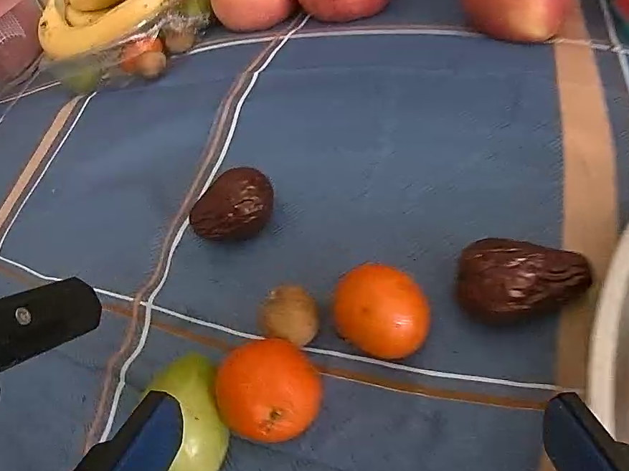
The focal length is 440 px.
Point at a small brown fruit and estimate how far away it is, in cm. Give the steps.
Position in the image: (287, 314)
Opposite edges: (262, 303), (318, 323)
Apparent size = √((318 − 262)² + (323 − 303)²) = 59 px
Physical size ≈ 2.4 cm
Distance from the camera = focal length × physical size ÷ apparent size = 440 × 2.4 ÷ 59 = 17.9 cm
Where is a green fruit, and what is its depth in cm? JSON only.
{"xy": [188, 378], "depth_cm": 15.6}
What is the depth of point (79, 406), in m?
0.190
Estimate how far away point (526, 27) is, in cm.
22.5
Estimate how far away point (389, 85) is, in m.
0.241
